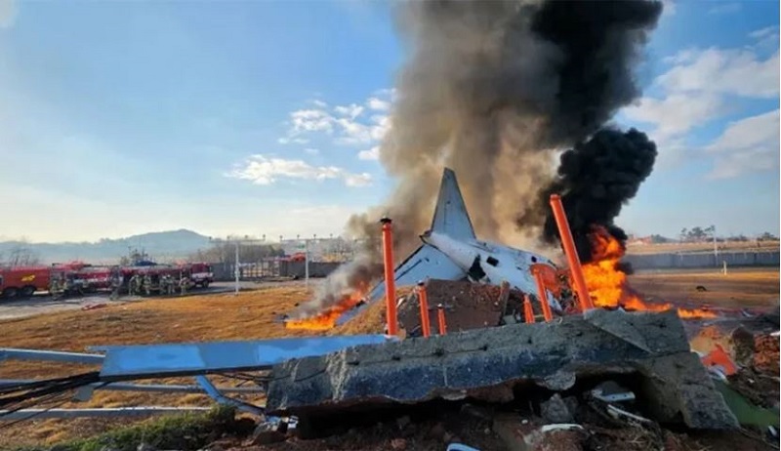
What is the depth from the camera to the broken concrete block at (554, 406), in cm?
288.7
